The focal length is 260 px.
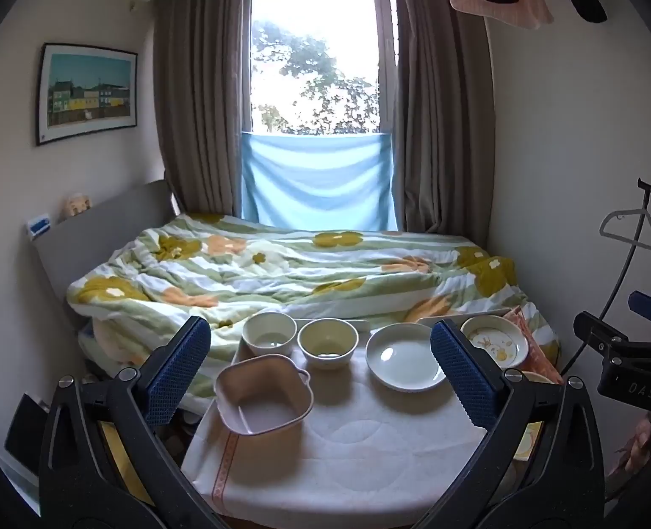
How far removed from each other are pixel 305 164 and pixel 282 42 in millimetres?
1010

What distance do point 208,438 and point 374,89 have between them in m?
1.964

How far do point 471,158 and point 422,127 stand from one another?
0.355 m

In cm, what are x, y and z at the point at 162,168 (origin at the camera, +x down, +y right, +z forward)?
(-69.2, -121.0, 156.6)

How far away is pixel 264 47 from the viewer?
4.584ft

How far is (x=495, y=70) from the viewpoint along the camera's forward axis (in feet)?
3.430

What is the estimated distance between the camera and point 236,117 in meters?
1.447

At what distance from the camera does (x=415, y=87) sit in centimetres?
125.8

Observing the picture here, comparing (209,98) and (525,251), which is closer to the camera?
(525,251)

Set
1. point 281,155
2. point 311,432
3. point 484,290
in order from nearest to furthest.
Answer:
point 311,432 < point 484,290 < point 281,155

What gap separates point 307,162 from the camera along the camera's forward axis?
158.1cm

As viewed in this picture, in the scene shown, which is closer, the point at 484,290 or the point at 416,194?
the point at 484,290

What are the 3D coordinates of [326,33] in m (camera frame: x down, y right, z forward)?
(-1.659, 0.017, 1.341)

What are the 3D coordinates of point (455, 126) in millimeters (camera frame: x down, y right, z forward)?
(-809, 780, 1259)

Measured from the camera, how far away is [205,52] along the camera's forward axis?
121.7 cm

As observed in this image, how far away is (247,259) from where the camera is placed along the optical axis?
1.230 meters

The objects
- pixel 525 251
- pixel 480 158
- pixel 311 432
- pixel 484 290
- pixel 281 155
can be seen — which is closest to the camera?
pixel 311 432

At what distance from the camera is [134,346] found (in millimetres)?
578

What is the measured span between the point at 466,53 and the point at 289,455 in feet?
6.524

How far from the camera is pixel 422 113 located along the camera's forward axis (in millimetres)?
1293

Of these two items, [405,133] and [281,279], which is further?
[405,133]

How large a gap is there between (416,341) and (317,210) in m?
1.269

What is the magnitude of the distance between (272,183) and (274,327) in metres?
1.271
